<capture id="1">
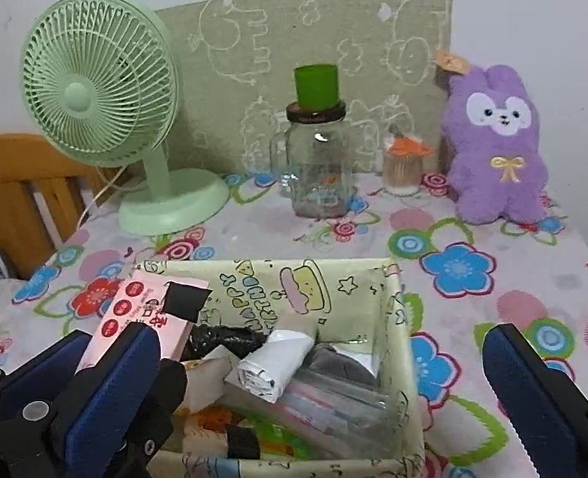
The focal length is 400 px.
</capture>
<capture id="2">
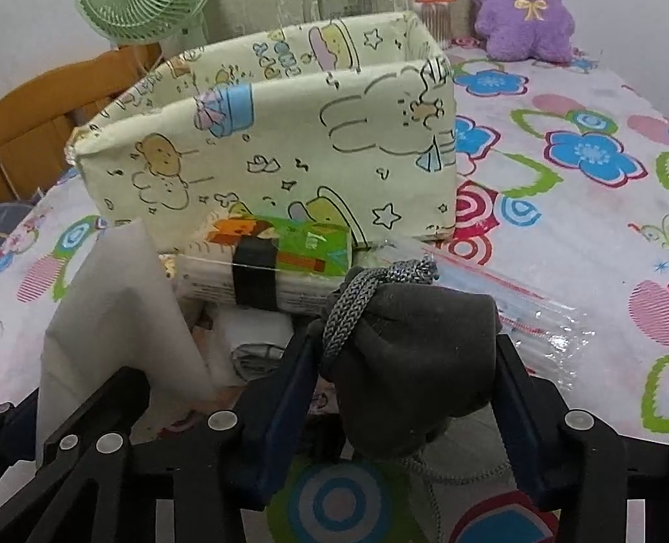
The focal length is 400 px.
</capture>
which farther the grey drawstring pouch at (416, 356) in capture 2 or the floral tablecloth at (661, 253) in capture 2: floral tablecloth
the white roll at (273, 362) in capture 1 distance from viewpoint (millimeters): 219
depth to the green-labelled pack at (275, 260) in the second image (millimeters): 155
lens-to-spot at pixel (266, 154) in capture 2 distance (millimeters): 167
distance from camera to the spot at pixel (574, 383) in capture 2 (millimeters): 131
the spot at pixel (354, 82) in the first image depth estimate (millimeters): 532
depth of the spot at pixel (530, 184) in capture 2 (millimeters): 223
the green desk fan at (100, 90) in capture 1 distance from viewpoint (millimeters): 360
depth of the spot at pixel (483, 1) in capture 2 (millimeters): 404
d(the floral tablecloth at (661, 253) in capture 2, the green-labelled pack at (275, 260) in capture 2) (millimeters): 198
